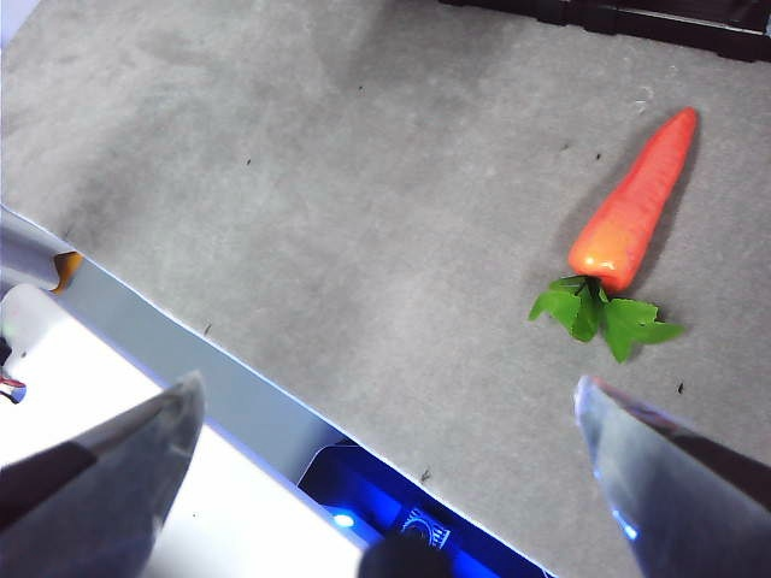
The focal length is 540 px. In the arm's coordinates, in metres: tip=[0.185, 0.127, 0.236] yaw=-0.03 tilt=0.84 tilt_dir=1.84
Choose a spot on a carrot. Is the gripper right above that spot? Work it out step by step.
Carrot: pixel (629, 223)
Going straight down, the gripper lands at: (507, 477)
Error right in the picture ~ 0.088 m
Error up in the picture ~ 0.139 m
Picture right, in the arm's axes = (cos(yaw), sin(yaw)) = (cos(-0.03), sin(-0.03)) = (1.000, -0.030)
Picture up, in the arm's axes = (-sin(yaw), cos(yaw)) = (0.030, 1.000)
Move = error right * picture right + error up * picture up = 0.088 * (1.000, -0.030) + 0.139 * (0.030, 1.000) = (0.092, 0.136) m
Target = tip + move = (0.185, 0.127) + (0.092, 0.136) = (0.277, 0.263) m
Distance to move = sqrt(0.092**2 + 0.136**2) = 0.164 m
Lined up (within 0.02 m)? 0.164 >= 0.02, so no
